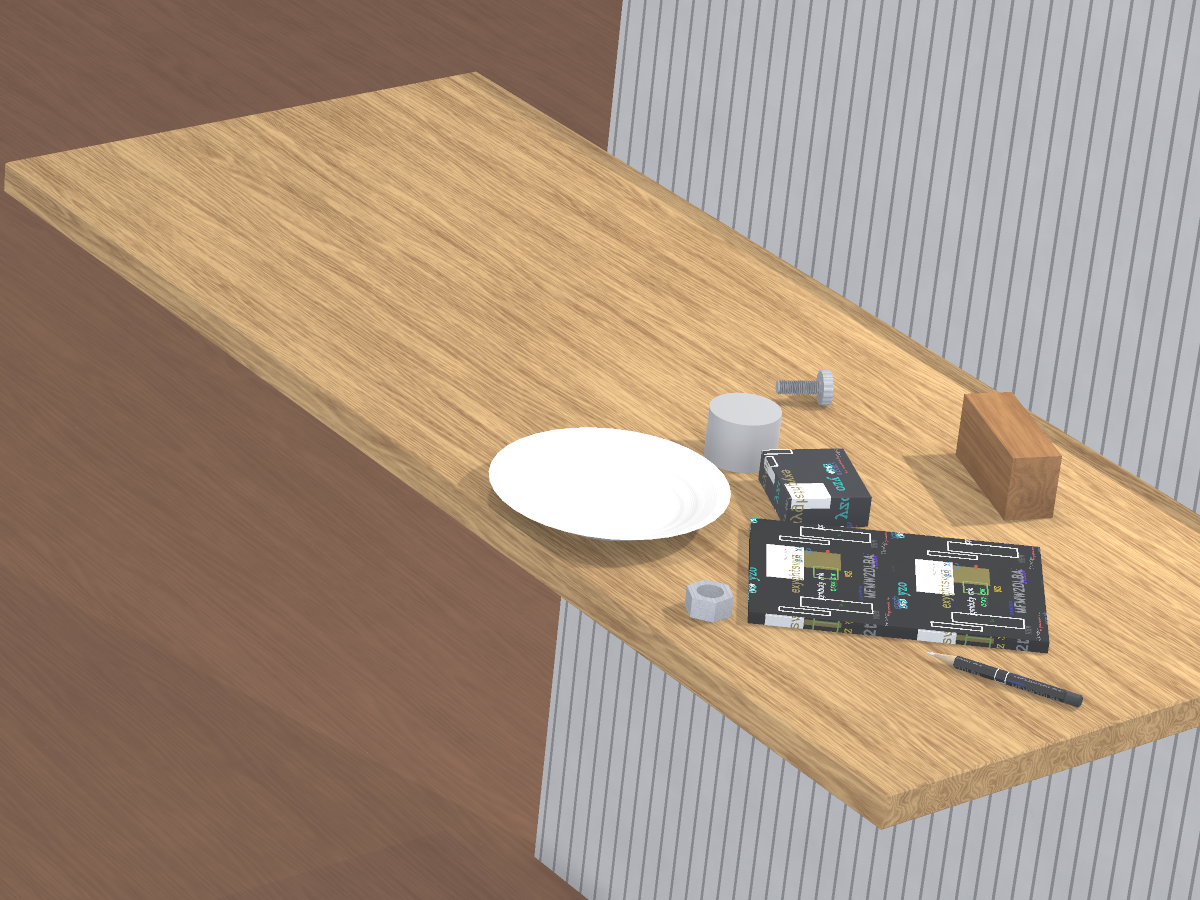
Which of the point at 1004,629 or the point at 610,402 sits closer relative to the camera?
the point at 1004,629

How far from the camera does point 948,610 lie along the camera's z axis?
3594 mm

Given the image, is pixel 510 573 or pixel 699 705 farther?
pixel 510 573

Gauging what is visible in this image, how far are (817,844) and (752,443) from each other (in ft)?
3.01

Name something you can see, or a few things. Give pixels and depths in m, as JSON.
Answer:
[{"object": "box", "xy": [815, 487], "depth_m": 3.716}, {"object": "plate", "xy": [609, 484], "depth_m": 3.739}]

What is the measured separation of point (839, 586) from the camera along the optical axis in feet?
11.85

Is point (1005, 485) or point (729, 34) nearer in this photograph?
point (1005, 485)

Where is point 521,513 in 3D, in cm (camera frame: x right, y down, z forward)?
(-6.0, 4.9, 364.3)

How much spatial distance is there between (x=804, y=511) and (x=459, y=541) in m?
1.95

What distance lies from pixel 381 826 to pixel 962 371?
4.124 feet

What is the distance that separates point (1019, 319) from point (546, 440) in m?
0.61

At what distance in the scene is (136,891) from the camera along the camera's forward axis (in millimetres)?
4875

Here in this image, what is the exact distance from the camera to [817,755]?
341.3cm

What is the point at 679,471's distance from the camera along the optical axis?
147.70 inches

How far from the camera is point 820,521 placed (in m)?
3.71

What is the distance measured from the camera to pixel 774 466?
3.74m

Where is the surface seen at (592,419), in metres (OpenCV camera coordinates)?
(-0.006, -0.025, 3.848)

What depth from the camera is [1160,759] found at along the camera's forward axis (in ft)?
13.68
